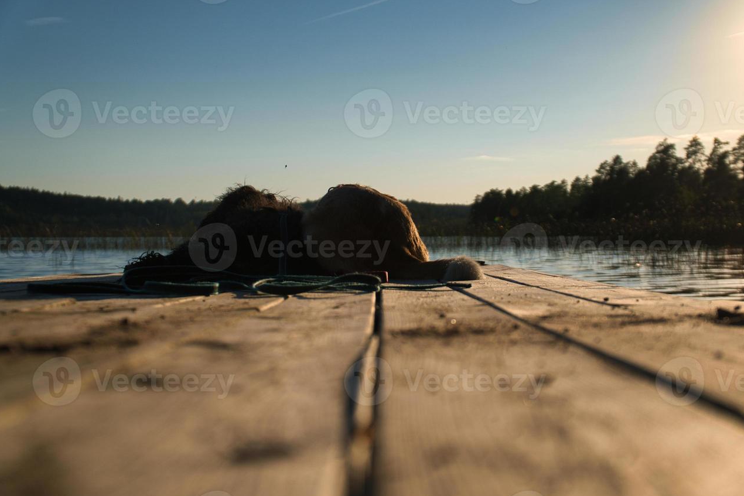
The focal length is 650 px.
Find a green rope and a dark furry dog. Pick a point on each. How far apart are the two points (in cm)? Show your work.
Green rope: at (229, 283), depth ~ 120.5 cm
Dark furry dog: at (311, 239), depth ~ 144.2 cm
Difference in the image plane ~ 14.9 cm
Depth difference = 144.2 - 120.5 = 23.7 cm
Total distance = sqrt(difference in the image plane**2 + depth difference**2) = sqrt(14.9**2 + 23.7**2) = 28.0 cm
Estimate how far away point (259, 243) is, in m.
1.434
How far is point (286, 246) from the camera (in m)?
1.442
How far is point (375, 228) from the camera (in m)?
1.442
